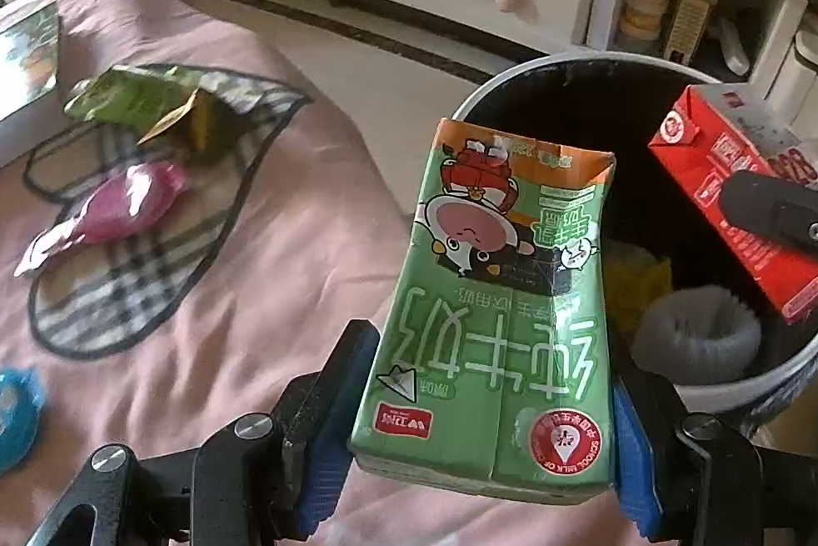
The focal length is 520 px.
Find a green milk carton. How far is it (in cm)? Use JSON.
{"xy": [488, 390], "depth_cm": 9.0}
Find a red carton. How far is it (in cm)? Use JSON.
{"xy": [719, 131], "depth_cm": 16.1}
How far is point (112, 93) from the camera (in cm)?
23.6
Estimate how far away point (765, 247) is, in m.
0.148
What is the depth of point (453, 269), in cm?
10.6
